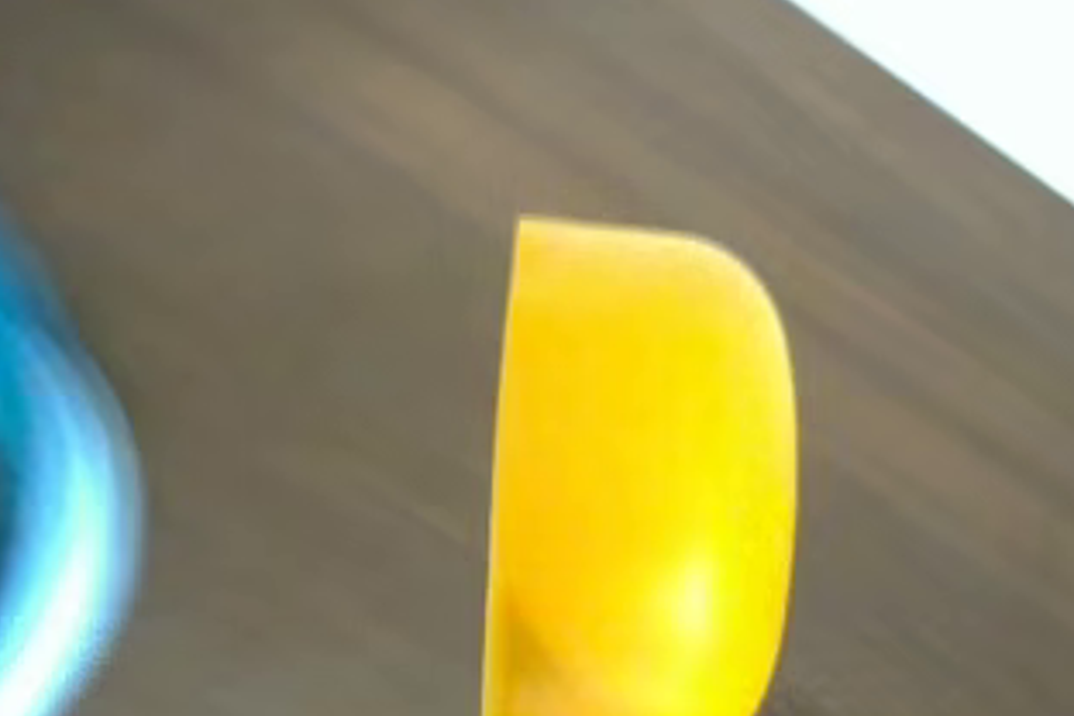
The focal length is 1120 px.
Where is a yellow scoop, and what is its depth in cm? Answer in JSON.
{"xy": [645, 397], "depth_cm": 10.7}
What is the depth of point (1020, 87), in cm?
39.5
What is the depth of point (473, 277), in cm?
36.6
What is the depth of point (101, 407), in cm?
33.1
